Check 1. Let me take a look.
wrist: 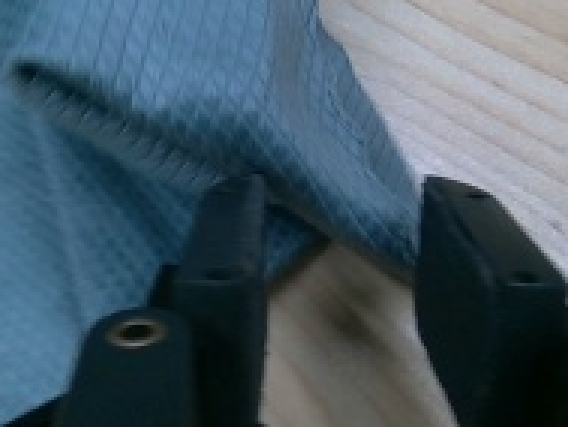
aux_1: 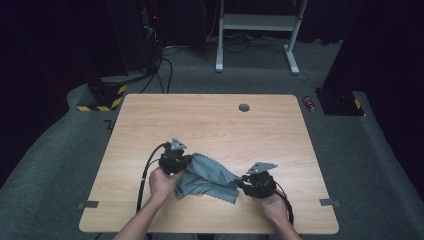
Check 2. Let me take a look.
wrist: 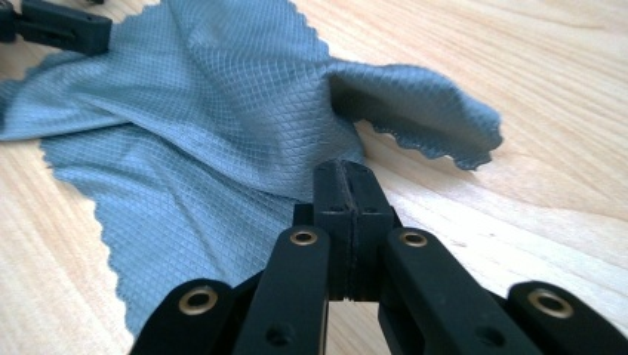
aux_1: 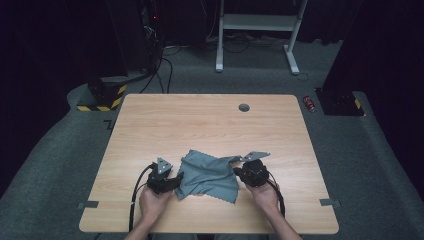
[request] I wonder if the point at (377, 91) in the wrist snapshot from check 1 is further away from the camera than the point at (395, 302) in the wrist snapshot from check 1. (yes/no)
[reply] yes
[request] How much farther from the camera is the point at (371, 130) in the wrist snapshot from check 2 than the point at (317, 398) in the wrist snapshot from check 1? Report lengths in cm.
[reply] 3.8 centimeters
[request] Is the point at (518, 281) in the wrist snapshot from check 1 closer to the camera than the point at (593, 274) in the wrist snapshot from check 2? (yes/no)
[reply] yes
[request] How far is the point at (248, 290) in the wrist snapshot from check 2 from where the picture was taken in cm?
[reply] 6.5 centimeters
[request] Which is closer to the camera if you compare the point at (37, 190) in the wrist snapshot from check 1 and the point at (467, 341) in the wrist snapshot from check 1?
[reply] the point at (467, 341) in the wrist snapshot from check 1
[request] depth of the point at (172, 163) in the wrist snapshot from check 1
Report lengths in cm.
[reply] 12.5 centimeters
